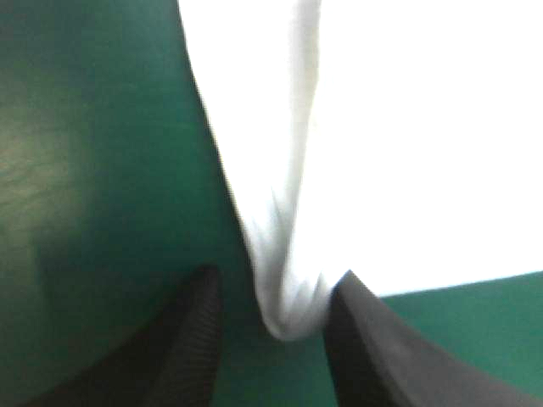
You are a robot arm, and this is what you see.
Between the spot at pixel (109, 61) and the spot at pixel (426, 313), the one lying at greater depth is the spot at pixel (426, 313).
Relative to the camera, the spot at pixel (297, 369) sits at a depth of 12.8 cm.
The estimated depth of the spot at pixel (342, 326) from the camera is 9.3 cm.
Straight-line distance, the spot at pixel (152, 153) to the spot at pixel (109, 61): 2.4 cm.
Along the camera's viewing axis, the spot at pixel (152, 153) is 10.5 cm out.
